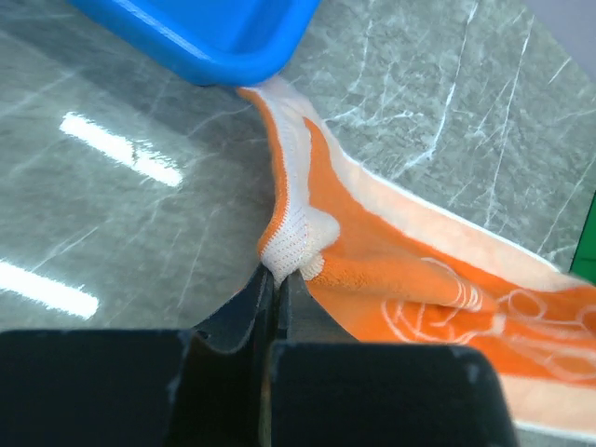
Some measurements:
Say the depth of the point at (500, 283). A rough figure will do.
I'd say 0.45 m.
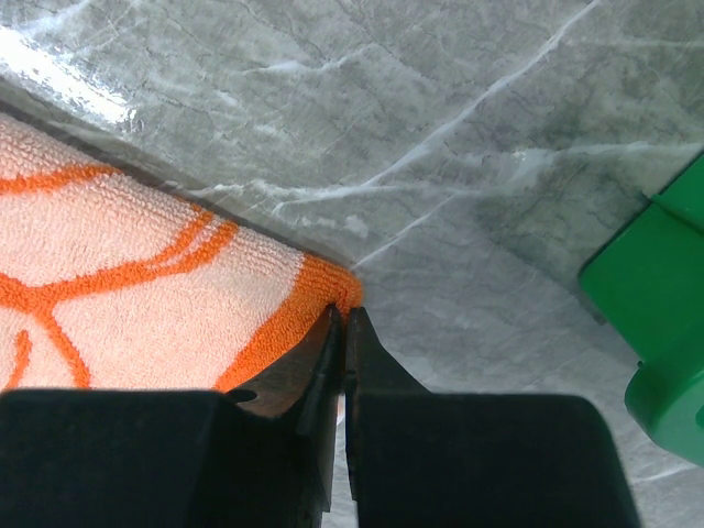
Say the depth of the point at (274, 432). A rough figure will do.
I'd say 0.04 m.
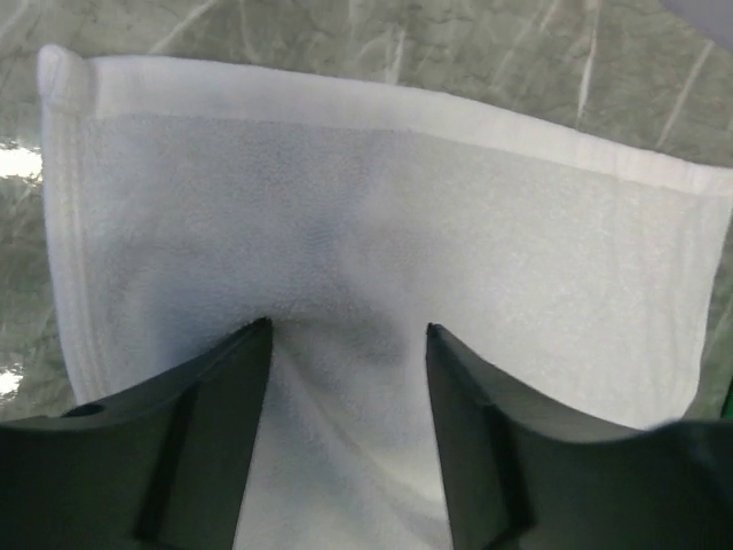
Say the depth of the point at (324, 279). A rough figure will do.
I'd say 0.16 m.
